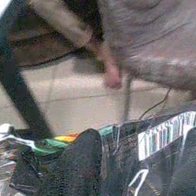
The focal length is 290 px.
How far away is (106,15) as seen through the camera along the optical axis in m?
0.671

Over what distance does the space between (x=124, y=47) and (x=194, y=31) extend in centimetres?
18.6

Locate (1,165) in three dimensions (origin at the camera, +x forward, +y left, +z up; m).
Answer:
(0.104, 0.033, -0.024)

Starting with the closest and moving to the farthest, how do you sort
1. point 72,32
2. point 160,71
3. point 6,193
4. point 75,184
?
point 75,184 < point 6,193 < point 160,71 < point 72,32

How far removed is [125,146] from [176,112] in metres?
0.019

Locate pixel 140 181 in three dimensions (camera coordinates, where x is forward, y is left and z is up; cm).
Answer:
(8.0, -1.2, -2.3)

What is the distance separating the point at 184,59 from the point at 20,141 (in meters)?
0.595

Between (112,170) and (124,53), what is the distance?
64.4 cm

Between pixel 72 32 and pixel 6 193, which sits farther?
pixel 72 32

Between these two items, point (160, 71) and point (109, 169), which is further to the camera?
point (160, 71)

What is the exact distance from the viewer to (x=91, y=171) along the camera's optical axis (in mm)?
79

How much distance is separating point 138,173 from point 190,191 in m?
0.016

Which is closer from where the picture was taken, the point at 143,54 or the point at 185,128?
the point at 185,128

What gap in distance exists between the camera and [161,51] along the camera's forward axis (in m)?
0.696

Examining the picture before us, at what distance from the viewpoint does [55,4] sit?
3.665 feet

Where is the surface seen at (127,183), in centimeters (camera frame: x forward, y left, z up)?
(8.2, -0.8, -2.4)

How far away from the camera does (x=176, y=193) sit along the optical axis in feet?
0.241

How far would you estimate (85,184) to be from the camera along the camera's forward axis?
0.236 feet

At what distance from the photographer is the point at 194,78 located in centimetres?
63.3

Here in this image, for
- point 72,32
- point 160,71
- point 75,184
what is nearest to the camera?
point 75,184

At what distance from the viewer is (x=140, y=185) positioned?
0.259ft

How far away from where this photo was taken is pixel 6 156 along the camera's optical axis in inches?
4.17

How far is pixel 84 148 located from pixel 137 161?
0.054 feet
